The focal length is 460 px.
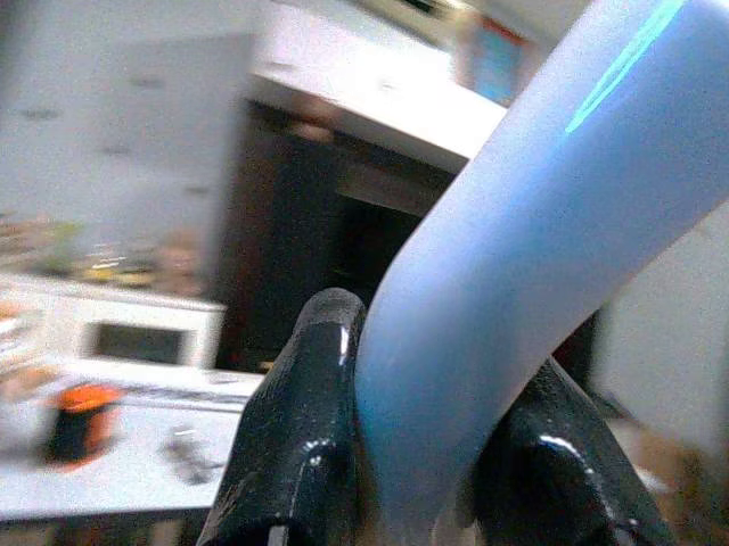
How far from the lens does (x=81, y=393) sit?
62.6cm

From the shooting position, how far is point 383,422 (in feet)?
0.20

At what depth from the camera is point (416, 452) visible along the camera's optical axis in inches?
2.40

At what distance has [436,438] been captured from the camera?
6.1 cm

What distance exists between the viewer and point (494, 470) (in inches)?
2.44

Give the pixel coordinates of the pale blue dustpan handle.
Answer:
(514, 261)

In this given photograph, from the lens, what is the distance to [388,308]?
6.0 centimetres

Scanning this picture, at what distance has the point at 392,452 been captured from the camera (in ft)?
0.20

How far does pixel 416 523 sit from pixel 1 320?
0.62 meters

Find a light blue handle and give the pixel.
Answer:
(535, 239)

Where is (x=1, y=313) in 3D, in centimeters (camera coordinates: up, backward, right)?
(-5.4, -52.9, -41.8)

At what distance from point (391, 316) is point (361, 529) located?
28mm

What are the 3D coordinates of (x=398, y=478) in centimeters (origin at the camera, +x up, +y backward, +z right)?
(-2.9, -6.2, 0.5)

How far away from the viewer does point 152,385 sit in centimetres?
85.1
